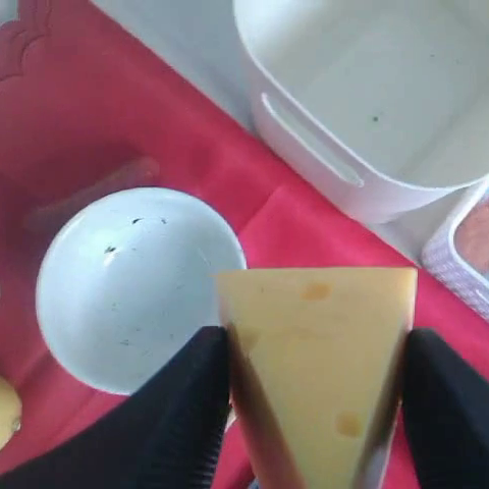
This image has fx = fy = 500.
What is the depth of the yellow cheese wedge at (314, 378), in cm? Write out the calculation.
True size ≈ 3.5 cm
Edge pixels: (232, 378), (396, 378)
Size in pixels = 396 − 232 = 164 px
Depth = focal length × true size / size in pixels = 500 × 3.5 / 164 = 10.7 cm
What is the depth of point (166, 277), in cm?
36.4
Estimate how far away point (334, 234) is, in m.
0.38
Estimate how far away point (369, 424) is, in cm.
9.1
